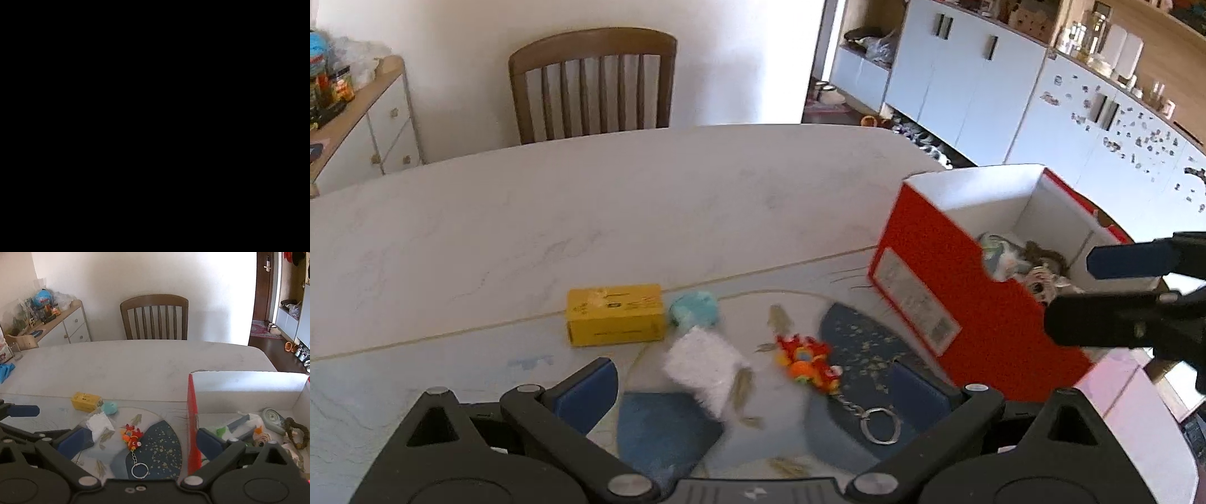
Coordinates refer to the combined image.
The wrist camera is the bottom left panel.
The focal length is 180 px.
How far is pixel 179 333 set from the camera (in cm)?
124.2

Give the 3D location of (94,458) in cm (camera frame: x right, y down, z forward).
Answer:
(-11.4, 15.3, 30.2)

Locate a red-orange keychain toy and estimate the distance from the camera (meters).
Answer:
(131,434), 0.327 meters

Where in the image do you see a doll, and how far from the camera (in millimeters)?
(261,438), 248 millimeters

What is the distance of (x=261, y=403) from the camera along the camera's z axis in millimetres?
341

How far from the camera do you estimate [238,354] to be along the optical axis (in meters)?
0.54

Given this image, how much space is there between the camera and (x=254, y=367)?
0.49 meters

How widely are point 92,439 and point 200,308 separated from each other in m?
1.16

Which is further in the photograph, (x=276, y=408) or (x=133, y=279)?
(x=133, y=279)

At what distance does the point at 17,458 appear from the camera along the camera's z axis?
5.4cm

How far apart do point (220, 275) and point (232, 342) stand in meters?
0.55

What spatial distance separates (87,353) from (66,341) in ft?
1.74

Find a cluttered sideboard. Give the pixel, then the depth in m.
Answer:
(61,324), 0.952 m

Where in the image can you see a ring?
(139, 471)

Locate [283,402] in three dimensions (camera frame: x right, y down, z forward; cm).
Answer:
(29.8, 5.2, 33.2)

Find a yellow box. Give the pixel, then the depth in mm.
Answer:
[86, 401], 381 mm

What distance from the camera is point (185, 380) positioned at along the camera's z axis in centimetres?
46.2

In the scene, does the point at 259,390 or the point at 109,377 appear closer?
the point at 259,390

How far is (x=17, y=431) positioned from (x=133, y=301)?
3.636 feet

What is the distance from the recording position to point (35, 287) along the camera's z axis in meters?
1.03

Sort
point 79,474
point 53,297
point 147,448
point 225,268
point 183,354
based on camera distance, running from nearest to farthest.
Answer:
point 79,474, point 147,448, point 183,354, point 225,268, point 53,297

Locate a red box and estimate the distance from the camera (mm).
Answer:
[192,411], 264 mm

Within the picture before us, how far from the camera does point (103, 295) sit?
3.828ft
